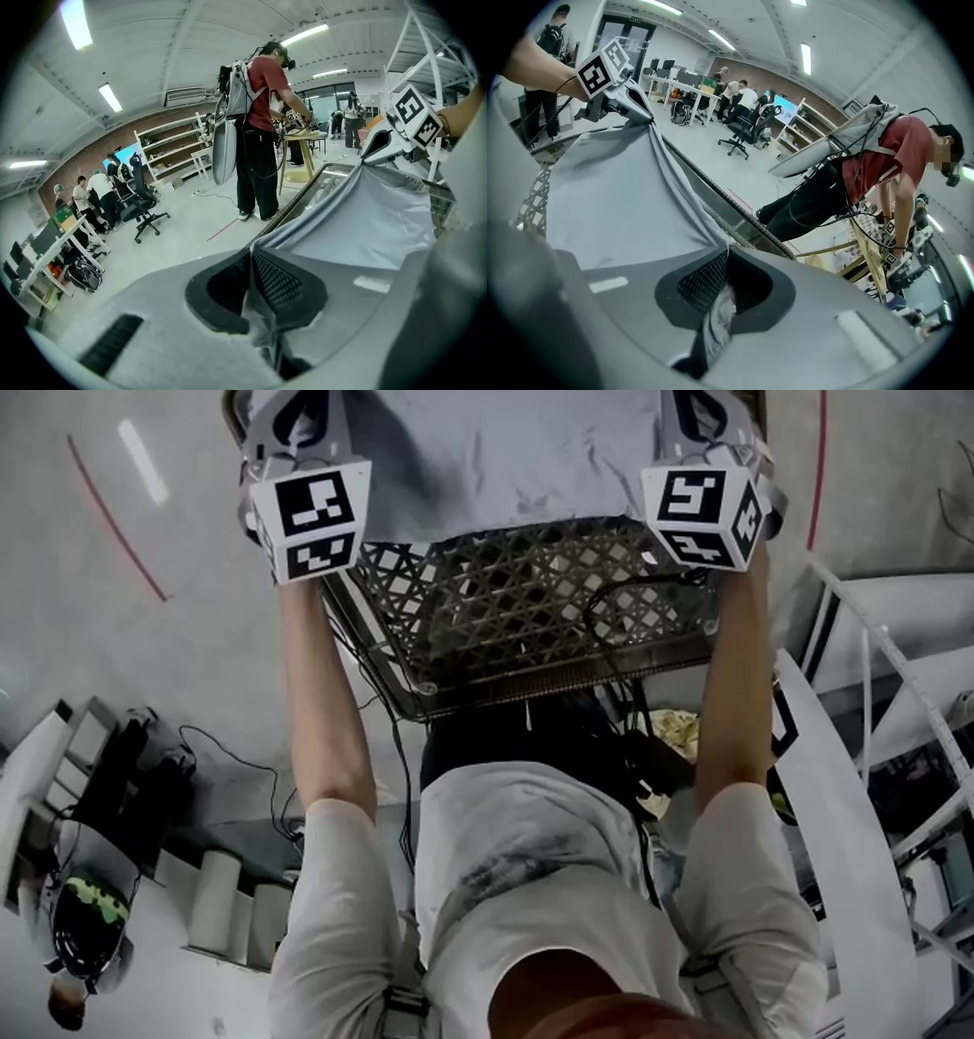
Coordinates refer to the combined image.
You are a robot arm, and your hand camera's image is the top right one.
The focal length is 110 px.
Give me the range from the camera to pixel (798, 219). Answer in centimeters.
About 63.7 centimeters from the camera.
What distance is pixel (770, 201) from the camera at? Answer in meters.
About 1.603 meters from the camera.
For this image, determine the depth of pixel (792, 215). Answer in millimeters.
Its depth is about 668 millimeters.
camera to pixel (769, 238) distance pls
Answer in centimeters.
Maybe 33.7 centimeters.
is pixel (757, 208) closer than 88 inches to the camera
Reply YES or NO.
YES
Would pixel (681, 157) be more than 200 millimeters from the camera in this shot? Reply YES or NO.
YES
